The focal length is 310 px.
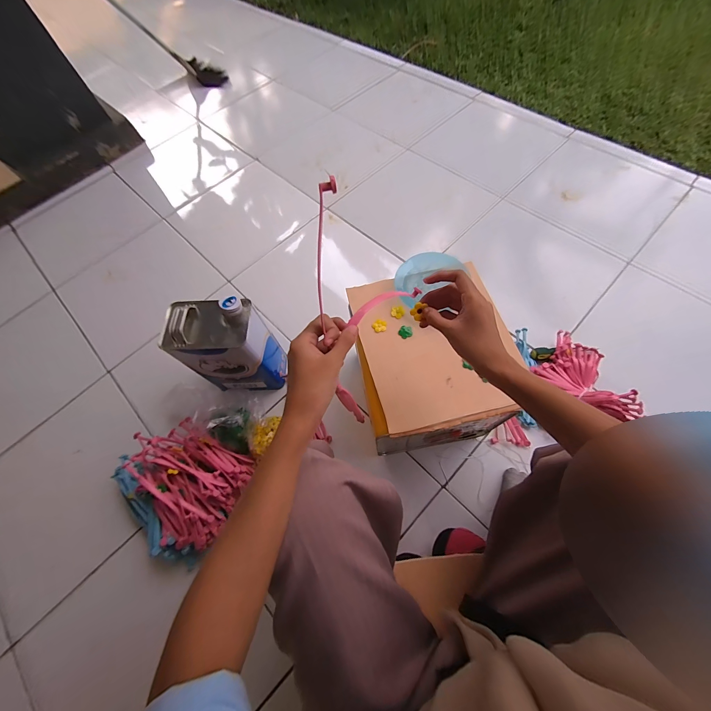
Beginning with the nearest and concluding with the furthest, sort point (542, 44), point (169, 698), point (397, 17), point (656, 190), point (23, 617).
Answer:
1. point (169, 698)
2. point (23, 617)
3. point (656, 190)
4. point (542, 44)
5. point (397, 17)

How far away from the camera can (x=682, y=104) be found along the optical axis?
1385mm

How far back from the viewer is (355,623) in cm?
28.4

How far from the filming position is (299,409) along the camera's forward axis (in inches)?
10.96

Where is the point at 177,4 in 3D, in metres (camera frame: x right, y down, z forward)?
(-0.993, -1.960, 1.724)

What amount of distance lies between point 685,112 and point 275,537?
7.418ft

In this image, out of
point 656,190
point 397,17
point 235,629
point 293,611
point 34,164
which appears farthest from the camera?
point 397,17

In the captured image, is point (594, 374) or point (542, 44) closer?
point (594, 374)

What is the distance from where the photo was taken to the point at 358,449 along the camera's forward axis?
686 mm

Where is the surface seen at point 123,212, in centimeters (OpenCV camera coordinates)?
(-78.2, -48.3, 104.0)

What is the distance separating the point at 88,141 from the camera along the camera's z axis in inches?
42.80

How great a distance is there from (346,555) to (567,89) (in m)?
2.143

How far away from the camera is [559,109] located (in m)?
1.473

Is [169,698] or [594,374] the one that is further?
[594,374]

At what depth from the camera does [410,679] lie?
1.052ft

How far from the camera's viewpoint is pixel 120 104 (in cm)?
126.1

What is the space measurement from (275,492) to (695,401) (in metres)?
1.161

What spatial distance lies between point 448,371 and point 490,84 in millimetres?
1811

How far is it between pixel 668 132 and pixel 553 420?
1.867 metres

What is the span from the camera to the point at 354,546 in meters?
0.294

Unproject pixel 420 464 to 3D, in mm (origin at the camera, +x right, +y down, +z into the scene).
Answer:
(138, 233, 661)

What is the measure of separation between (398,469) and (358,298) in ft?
1.203

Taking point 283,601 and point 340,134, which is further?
point 340,134
